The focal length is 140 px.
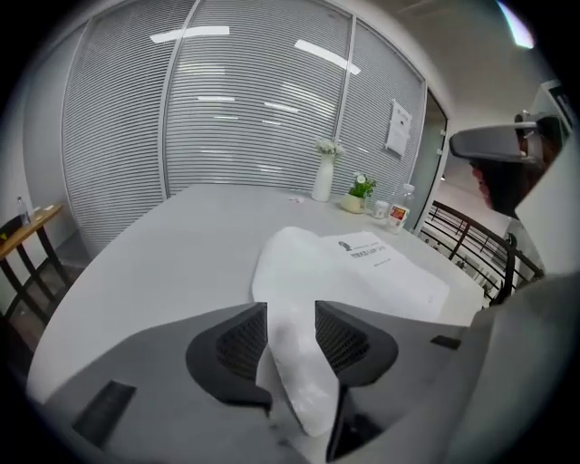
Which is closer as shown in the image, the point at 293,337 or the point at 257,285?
the point at 293,337

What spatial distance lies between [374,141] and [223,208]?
50.31 inches

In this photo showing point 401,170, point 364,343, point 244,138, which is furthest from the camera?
point 401,170

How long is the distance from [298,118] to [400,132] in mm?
1046

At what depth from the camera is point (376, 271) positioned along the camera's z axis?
22.7cm

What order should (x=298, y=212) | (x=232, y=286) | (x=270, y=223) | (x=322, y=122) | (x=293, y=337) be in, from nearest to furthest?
(x=293, y=337), (x=232, y=286), (x=270, y=223), (x=298, y=212), (x=322, y=122)

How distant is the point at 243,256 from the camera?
227 mm

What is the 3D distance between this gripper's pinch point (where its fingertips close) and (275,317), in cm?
5.1

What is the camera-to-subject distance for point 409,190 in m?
0.39

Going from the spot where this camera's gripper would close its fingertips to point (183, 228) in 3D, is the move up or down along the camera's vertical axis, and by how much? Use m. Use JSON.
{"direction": "up", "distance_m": 0.060}

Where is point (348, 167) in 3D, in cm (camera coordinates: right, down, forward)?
(46.4, -51.6, 98.6)

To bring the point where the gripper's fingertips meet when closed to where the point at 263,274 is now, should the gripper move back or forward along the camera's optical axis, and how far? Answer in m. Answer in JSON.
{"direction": "forward", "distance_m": 0.078}

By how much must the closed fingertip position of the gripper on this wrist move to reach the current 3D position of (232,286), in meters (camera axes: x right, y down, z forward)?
(-0.086, 0.021, 0.059)

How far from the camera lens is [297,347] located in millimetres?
107

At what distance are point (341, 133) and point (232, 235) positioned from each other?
103.6cm

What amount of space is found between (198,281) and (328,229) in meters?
0.33

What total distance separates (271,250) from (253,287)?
76 millimetres

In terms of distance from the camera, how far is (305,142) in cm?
81.1

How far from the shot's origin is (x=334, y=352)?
7.8cm

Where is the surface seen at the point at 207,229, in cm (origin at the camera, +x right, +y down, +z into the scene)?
(-19.2, -0.4, 28.6)

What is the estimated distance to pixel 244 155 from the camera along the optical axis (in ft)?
2.44

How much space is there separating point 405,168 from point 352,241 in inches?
62.91

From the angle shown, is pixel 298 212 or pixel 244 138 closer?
pixel 298 212

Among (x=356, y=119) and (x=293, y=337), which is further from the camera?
(x=356, y=119)

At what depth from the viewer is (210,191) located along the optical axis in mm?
583

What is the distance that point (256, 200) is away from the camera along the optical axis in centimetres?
53.3

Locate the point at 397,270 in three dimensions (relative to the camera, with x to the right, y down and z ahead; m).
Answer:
(0.221, 0.081, 0.235)
